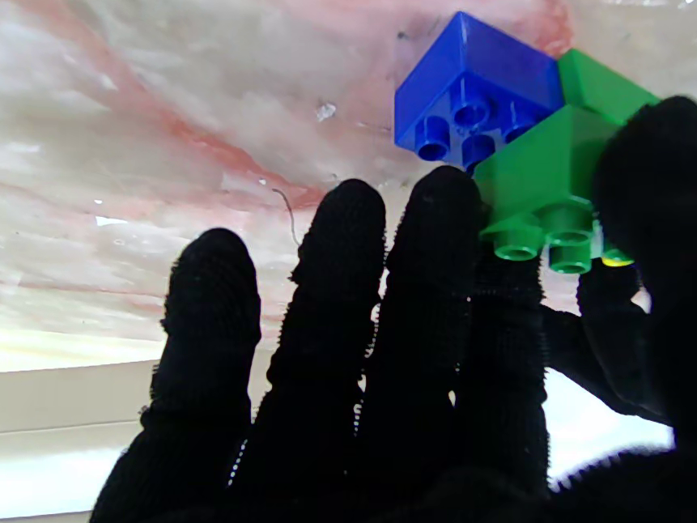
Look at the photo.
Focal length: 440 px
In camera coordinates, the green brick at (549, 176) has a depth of 89 mm.
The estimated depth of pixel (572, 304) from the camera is 297 mm.
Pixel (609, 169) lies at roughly 80 mm from the camera.
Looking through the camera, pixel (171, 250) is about 251 mm away.
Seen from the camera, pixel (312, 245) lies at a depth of 102 mm.
